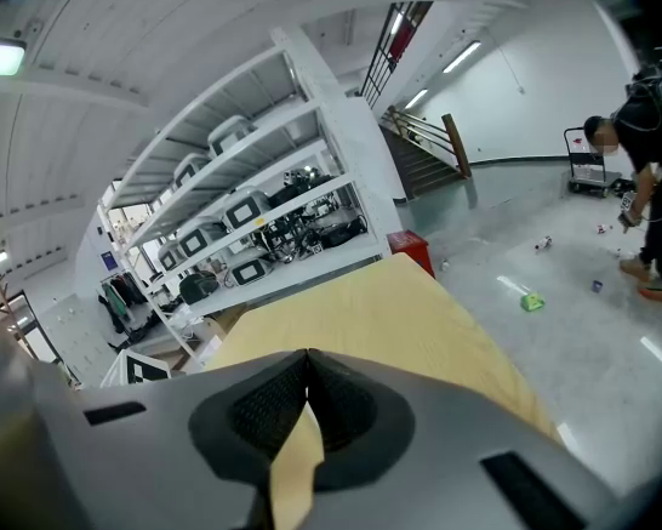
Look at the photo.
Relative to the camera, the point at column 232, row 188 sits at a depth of 140.4 centimeters.
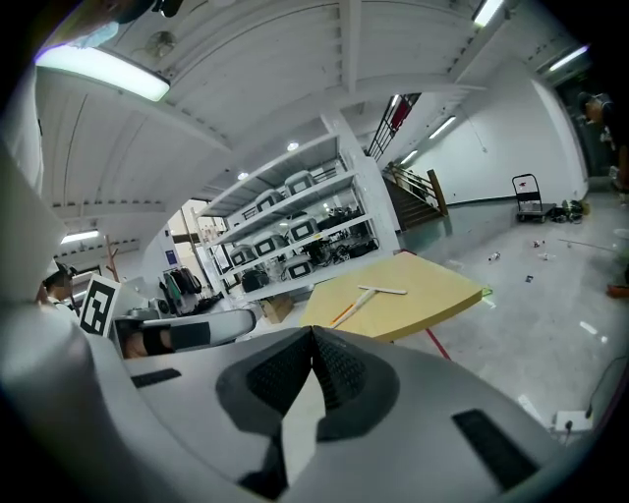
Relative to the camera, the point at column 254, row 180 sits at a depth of 145.4 centimeters.
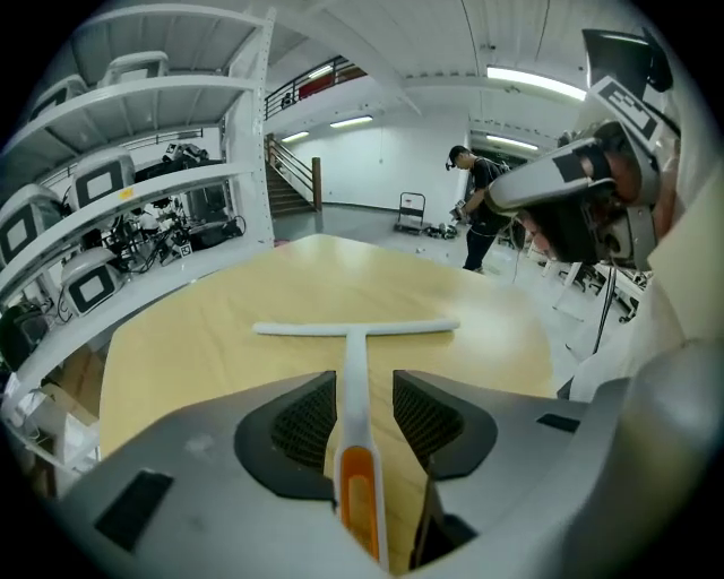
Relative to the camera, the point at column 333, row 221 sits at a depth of 359.9 centimeters.
